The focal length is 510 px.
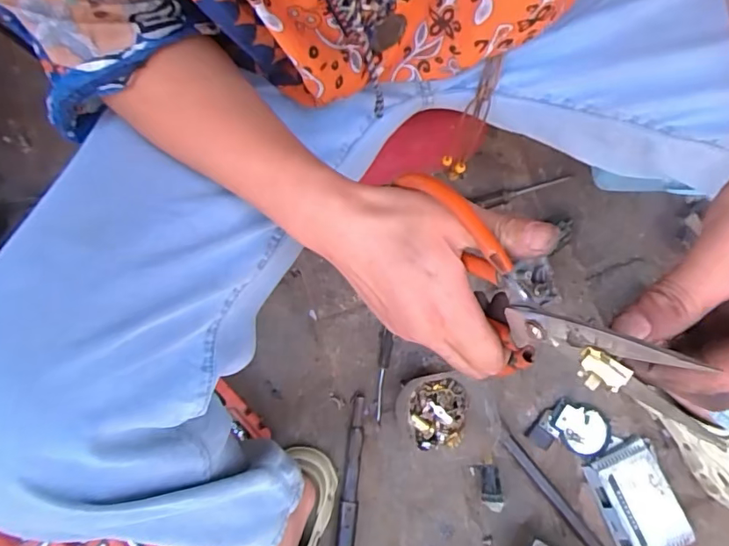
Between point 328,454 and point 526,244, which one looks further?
point 328,454

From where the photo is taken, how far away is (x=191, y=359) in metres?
0.32

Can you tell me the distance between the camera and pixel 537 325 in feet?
0.81

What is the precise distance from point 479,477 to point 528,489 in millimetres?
64

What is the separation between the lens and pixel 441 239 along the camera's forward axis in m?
0.27

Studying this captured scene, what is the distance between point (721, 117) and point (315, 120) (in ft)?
0.94

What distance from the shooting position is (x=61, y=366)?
0.26m

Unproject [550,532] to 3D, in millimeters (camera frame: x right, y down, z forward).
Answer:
(239, 333, 658)

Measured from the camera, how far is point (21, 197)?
75.0 centimetres

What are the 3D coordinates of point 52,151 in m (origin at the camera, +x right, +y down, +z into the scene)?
(-0.473, -0.184, 0.776)

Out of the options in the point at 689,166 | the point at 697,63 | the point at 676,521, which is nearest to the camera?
the point at 697,63

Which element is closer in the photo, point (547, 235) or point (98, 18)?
point (547, 235)

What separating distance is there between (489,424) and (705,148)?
42.9 cm

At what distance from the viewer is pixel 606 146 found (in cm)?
42.5

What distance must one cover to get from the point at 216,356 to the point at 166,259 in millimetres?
73

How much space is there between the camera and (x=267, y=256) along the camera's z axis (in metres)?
0.36

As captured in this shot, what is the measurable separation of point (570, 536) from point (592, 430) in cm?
13.6

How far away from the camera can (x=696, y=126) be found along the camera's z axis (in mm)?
357

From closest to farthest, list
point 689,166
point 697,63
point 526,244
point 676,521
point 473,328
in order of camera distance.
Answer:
1. point 526,244
2. point 473,328
3. point 697,63
4. point 689,166
5. point 676,521

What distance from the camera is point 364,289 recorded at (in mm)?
305

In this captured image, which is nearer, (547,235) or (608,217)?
(547,235)

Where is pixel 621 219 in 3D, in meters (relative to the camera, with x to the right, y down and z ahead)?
(0.372, -0.078, 0.741)

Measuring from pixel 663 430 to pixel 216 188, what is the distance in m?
0.66
